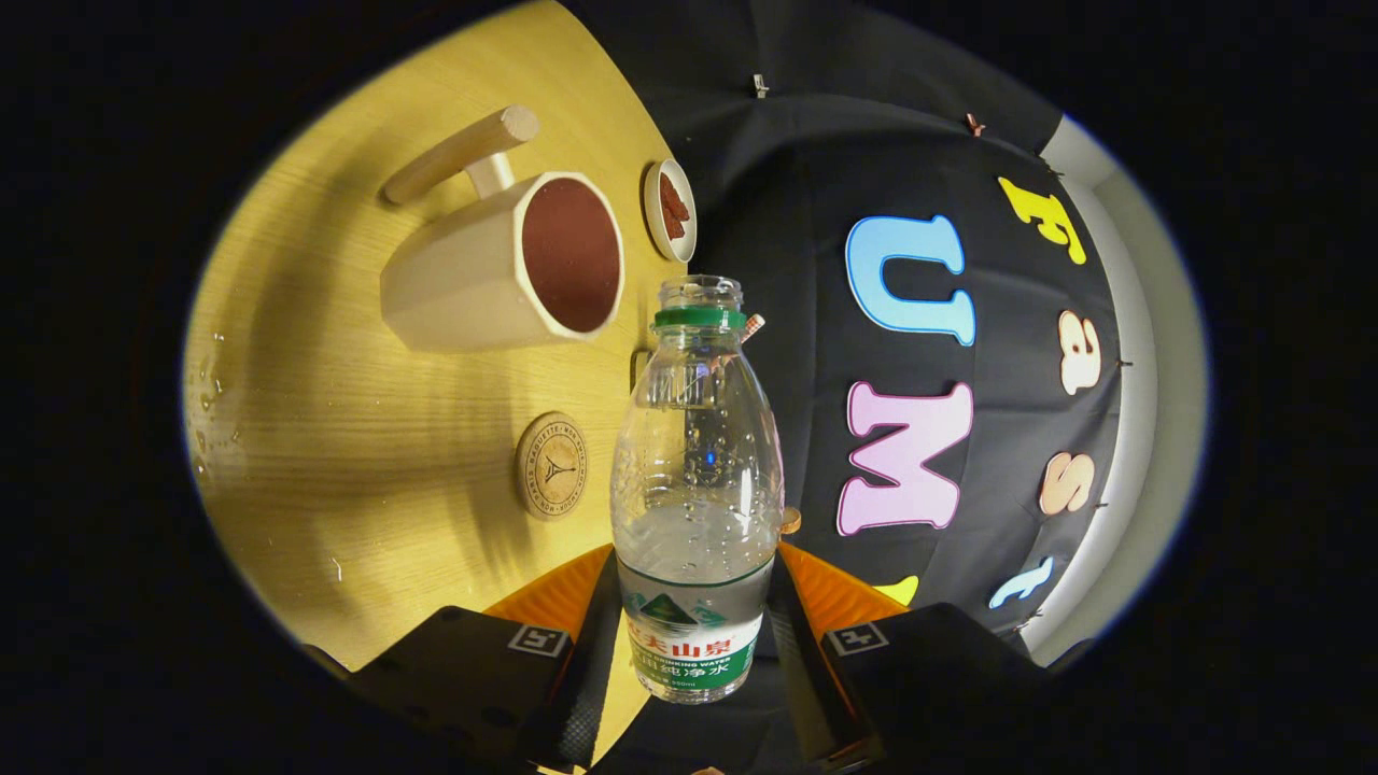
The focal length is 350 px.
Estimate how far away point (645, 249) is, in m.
0.467
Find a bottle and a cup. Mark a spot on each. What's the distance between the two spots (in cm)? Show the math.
Bottle: at (695, 459), depth ≈ 10.0 cm
Cup: at (504, 278), depth ≈ 8.2 cm
Offset across the image ≈ 7.9 cm
Depth offset = 10.0 - 8.2 = 1.8 cm
Distance = sqrt(offset across the image^2 + depth offset^2) = sqrt(7.9^2 + 1.8^2) = 8.1 cm
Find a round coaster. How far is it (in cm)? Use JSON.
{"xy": [552, 459], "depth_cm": 25.2}
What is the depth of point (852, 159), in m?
0.599
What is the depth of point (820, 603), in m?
0.087
